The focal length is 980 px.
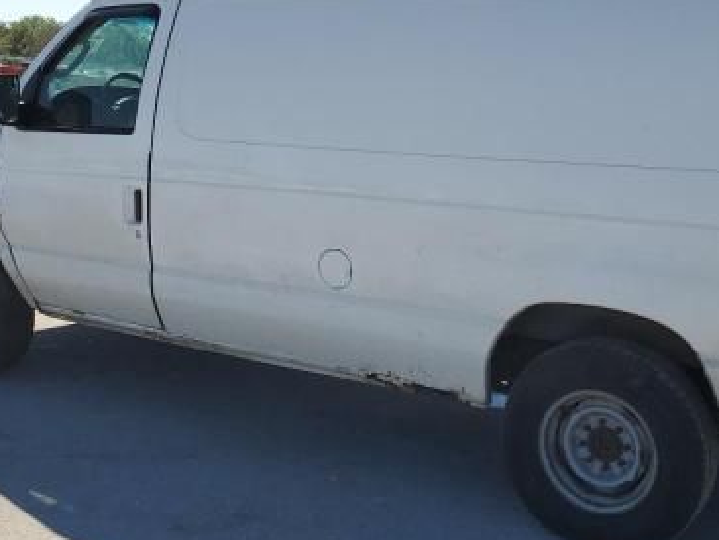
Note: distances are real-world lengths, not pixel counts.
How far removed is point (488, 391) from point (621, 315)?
2.22 feet

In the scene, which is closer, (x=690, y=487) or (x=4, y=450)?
(x=690, y=487)

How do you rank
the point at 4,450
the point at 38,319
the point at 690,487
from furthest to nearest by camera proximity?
the point at 38,319
the point at 4,450
the point at 690,487

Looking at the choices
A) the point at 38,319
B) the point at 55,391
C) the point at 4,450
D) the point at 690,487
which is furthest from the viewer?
the point at 38,319

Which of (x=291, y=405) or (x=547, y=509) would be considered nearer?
(x=547, y=509)

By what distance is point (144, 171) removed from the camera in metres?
4.72

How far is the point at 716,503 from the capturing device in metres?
4.23

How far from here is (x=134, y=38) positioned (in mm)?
4905

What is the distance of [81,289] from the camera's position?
5145 mm

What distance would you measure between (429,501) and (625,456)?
919 mm

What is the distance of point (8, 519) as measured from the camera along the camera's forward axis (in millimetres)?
3971

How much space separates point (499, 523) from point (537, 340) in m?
0.77

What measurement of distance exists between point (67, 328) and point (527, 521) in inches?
153

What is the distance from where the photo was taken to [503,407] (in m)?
3.95

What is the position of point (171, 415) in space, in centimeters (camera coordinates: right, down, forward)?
(-97, 76, 522)

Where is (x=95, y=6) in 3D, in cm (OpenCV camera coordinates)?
(-134, -134, 508)

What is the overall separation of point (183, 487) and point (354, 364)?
2.94ft

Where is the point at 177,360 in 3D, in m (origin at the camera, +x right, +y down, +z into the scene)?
(-1.11, 0.56, 6.19)

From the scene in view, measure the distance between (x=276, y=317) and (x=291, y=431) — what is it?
83 cm

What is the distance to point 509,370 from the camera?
4.17 meters

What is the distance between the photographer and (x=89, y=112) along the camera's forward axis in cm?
500

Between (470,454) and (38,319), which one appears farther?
(38,319)

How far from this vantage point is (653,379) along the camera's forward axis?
3.52m
